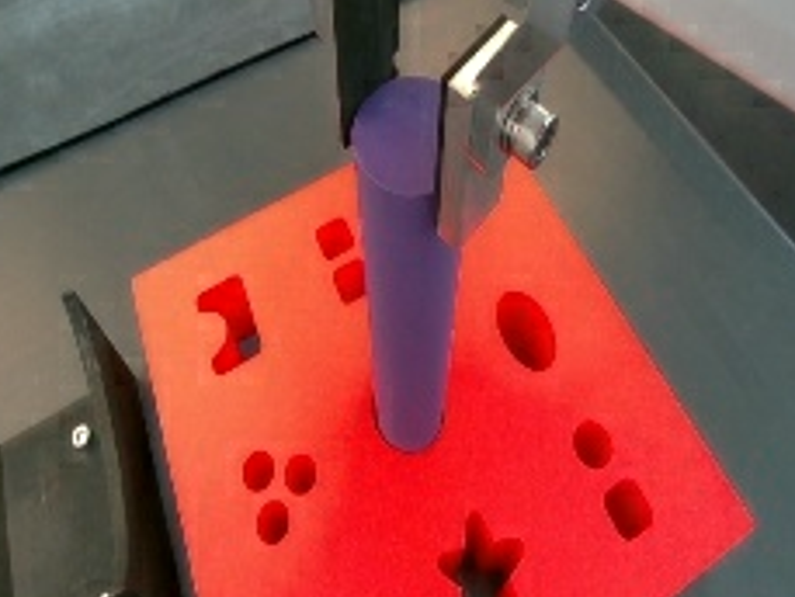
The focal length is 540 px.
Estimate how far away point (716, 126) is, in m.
0.382
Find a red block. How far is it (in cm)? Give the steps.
Location: (567, 480)
Opposite edges: (192, 570), (629, 334)
Apparent size = sqrt((629 - 192)**2 + (570 - 334)**2) = 497 px
Physical size ~ 22.4 cm
Depth = focal length * physical size / apparent size = 540 * 22.4 / 497 = 24.3 cm
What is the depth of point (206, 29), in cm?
41.9
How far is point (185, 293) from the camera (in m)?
0.294
